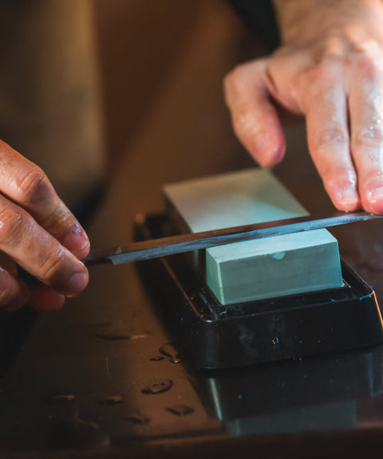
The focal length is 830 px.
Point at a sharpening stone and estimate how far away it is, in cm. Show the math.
Location: (259, 254)
Edges: (168, 184), (333, 288)
Apparent span = sqrt((333 - 168)**2 + (288 - 184)**2) = 195 px
Actual span ~ 9.1 cm
Distance from the camera = focal length * actual span / apparent span = 830 * 9.1 / 195 = 38.7 cm
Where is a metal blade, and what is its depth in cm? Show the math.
Location: (222, 238)
Edges: (83, 260), (380, 217)
Apparent span = sqrt((380 - 83)**2 + (260 - 217)**2) = 300 px
Actual span ~ 14.6 cm
Distance from the camera = focal length * actual span / apparent span = 830 * 14.6 / 300 = 40.4 cm
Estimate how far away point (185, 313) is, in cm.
39.8
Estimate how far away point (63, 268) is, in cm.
39.7
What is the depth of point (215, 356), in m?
0.382
